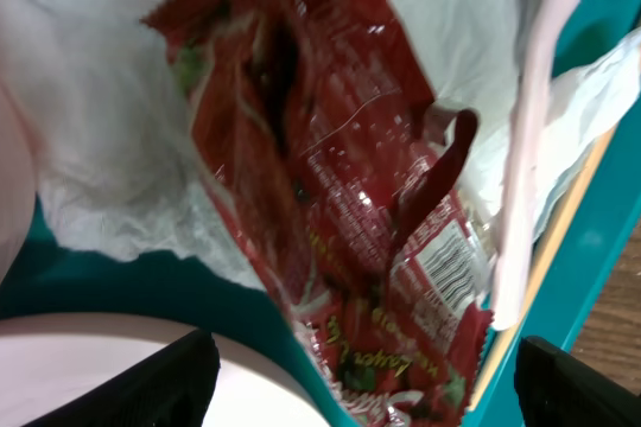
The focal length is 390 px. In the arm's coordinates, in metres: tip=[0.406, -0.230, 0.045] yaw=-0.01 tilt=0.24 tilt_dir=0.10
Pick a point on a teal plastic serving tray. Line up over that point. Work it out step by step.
Teal plastic serving tray: at (59, 280)
Where the gripper would land: (364, 350)
Gap right in the picture ≈ -0.088 m
Gap up in the picture ≈ 0.001 m
Picture right, in the arm's axes = (cos(yaw), sin(yaw)) = (cos(-0.01), sin(-0.01)) = (1.000, -0.010)
Picture up, in the arm's axes = (-sin(yaw), cos(yaw)) = (0.010, 1.000)
Move = gap right × picture right + gap up × picture up = -0.088 × (1.000, -0.010) + 0.001 × (0.010, 1.000) = (-0.088, 0.002) m
Target = tip + move = (0.406, -0.230) + (-0.088, 0.002) = (0.318, -0.228) m
Distance to move = √((-0.088)² + 0.002²) = 0.088 m
Lined up to begin with (within 0.02 m)? 0.088 ≥ 0.02, so no
